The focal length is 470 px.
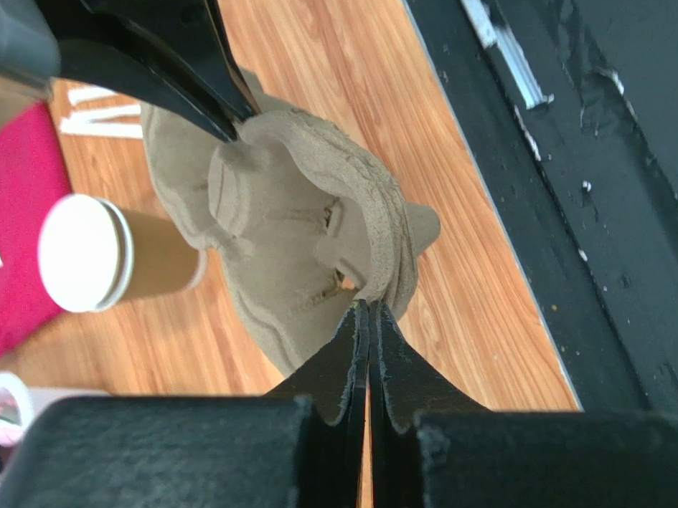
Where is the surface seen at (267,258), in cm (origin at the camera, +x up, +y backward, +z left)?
(-0.2, -21.9, 3.3)

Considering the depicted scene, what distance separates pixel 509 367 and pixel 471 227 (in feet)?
0.33

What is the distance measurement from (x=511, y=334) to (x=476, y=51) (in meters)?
0.20

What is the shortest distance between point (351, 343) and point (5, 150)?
24.86 inches

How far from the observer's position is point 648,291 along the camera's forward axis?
26.8 centimetres

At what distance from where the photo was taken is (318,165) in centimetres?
16.0

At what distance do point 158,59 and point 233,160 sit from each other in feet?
0.20

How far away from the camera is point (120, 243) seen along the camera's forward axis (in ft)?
1.15

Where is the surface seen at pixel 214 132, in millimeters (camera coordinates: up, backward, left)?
(49, -192, 50)

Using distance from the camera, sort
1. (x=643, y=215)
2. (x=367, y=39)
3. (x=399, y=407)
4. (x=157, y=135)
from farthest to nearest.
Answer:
(x=367, y=39) > (x=643, y=215) > (x=157, y=135) > (x=399, y=407)

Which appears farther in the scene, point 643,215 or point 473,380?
point 473,380

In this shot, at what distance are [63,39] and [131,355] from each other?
17.13 inches

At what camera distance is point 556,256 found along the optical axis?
0.30 metres

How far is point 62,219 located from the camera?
0.37m

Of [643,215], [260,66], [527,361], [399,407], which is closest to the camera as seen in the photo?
[399,407]

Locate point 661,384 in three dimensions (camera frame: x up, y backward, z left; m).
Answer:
(-0.079, -0.264, -0.194)

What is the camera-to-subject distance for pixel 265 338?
0.21 m

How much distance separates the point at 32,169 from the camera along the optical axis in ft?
1.81

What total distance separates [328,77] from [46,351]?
45.4 centimetres

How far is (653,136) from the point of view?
0.27 metres

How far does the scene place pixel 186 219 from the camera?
24.8 centimetres

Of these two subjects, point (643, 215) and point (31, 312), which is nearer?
point (643, 215)

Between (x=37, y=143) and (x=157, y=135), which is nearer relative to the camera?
(x=157, y=135)
